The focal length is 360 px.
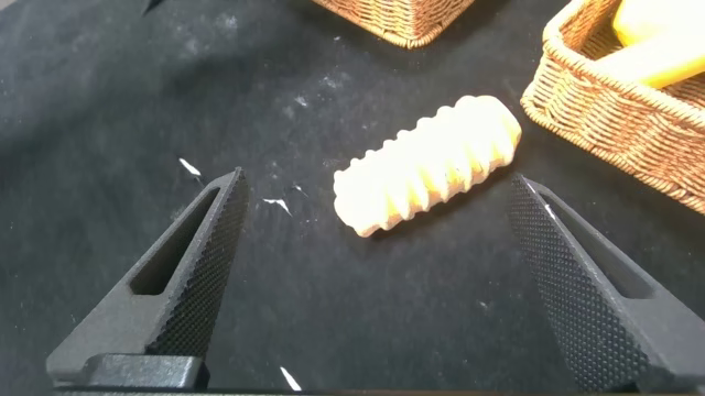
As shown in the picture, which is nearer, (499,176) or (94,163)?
(499,176)

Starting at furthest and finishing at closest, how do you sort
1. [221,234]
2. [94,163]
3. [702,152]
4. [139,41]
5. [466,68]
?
[139,41] → [94,163] → [466,68] → [702,152] → [221,234]

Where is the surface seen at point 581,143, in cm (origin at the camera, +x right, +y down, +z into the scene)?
(17.3, -4.4, 26.6)

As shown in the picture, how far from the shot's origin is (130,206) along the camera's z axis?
325mm

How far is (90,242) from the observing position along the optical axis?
0.316 m

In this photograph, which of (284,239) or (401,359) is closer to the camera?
(401,359)

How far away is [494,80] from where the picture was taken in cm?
31.0

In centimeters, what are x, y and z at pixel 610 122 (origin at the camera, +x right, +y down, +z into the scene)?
(17.5, -5.3, 23.7)

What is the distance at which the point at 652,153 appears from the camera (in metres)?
0.230

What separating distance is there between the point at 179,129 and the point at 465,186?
0.917 feet

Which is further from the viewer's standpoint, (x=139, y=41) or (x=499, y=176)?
(x=139, y=41)

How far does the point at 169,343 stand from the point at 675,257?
286 millimetres

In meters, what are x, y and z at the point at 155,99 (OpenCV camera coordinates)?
(-0.209, -0.110, 0.382)

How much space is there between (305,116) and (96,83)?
274 millimetres

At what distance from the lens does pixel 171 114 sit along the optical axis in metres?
0.368

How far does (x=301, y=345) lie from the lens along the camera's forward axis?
0.244m

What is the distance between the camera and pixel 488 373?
216 mm

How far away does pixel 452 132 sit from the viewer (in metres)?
0.271

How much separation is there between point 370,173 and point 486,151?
3.26 inches

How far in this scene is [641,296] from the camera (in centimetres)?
7.7

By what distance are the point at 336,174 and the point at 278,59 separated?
178 mm

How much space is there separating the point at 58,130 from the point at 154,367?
448 mm

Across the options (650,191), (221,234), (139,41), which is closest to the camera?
(221,234)
